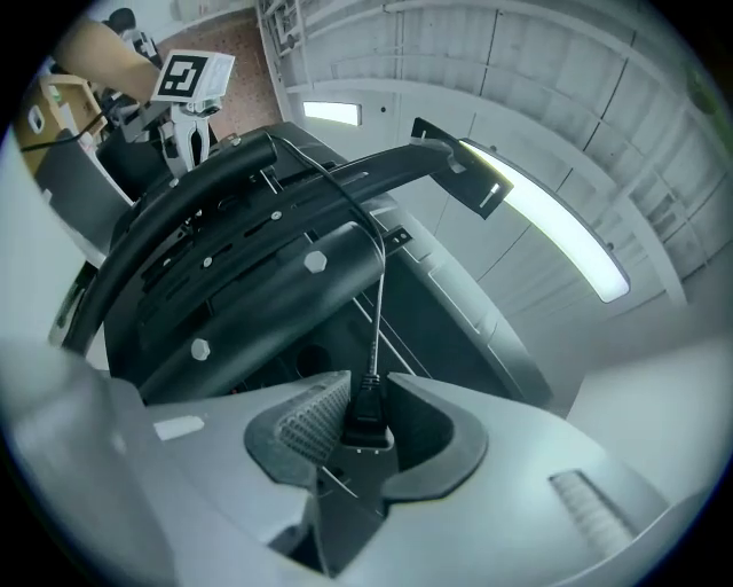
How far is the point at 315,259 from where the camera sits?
0.100m

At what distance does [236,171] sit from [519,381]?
0.539 m

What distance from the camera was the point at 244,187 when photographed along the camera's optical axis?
0.180 m

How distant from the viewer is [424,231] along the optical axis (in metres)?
0.330

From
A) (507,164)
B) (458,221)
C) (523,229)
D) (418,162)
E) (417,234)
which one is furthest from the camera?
(458,221)

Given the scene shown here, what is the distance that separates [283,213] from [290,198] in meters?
0.022

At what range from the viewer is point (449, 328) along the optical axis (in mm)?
243

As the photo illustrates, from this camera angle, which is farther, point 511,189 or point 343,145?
point 343,145

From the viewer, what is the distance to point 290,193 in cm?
17.4

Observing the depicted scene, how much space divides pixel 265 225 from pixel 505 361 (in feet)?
1.333

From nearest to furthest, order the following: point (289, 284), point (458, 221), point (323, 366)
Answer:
point (289, 284), point (323, 366), point (458, 221)

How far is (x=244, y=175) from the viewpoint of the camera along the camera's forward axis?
0.166 m

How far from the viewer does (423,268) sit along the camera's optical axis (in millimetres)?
279

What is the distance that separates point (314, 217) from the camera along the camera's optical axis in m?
0.167

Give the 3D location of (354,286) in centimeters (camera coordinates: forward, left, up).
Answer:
(11.6, 1.1, 0.3)

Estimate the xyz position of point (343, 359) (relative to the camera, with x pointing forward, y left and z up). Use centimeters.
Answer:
(13.2, 2.2, -5.5)

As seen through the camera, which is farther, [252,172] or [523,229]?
[523,229]

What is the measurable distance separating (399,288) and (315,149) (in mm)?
430

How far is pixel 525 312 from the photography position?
1.387 meters

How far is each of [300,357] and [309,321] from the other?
4.3cm

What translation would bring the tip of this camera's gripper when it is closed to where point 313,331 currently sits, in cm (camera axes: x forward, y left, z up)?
(3.0, 4.0, 1.9)

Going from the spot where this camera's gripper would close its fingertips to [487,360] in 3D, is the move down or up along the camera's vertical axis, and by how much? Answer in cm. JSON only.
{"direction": "down", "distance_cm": 6.0}

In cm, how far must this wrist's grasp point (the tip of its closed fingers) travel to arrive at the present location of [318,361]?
4.1

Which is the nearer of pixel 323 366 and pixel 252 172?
pixel 323 366

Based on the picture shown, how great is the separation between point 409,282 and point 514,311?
192.3 centimetres

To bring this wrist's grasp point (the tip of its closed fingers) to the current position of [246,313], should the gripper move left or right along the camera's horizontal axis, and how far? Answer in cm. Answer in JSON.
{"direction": "left", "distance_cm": 7.1}

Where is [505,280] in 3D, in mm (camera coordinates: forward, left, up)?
(1405, -1294, 96)
